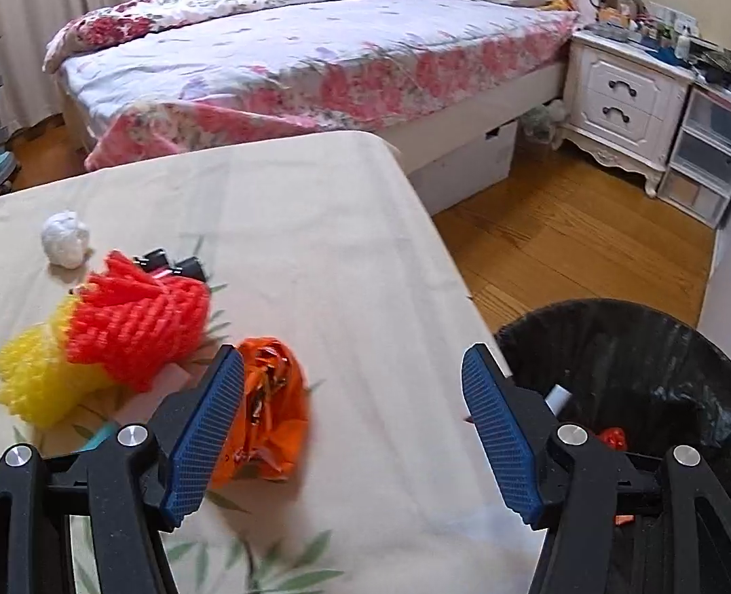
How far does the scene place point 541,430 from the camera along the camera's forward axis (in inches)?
3.25

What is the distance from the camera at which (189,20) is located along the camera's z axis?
1037 mm

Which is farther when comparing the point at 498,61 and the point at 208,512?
the point at 498,61

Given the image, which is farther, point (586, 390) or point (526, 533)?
point (586, 390)

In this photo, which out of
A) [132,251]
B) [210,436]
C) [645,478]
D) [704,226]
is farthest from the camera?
[704,226]

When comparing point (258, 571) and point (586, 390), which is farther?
point (586, 390)

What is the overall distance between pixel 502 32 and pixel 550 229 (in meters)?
0.656

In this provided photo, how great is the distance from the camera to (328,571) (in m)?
0.144

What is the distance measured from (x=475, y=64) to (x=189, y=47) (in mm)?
745

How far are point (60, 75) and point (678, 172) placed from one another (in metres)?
2.464

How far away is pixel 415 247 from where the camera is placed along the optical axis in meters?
0.275

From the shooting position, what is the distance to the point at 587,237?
126.3 cm

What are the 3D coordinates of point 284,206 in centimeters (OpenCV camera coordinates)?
(-6.2, -6.8, 31.0)

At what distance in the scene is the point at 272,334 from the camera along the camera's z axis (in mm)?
228

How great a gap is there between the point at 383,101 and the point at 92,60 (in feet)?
2.787

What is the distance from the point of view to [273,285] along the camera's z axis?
0.254 metres

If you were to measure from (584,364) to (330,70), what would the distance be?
655 mm

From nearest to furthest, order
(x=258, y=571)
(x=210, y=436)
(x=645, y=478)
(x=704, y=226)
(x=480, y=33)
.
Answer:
(x=645, y=478) < (x=210, y=436) < (x=258, y=571) < (x=480, y=33) < (x=704, y=226)

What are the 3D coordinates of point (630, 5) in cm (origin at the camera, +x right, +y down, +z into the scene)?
(120.3, -123.4, 123.1)

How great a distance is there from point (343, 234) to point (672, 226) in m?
1.610

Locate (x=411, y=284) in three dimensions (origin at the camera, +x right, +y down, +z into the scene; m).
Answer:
(0.028, -0.008, 0.252)

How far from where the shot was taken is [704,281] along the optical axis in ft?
3.622

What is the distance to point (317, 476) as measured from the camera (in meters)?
0.173
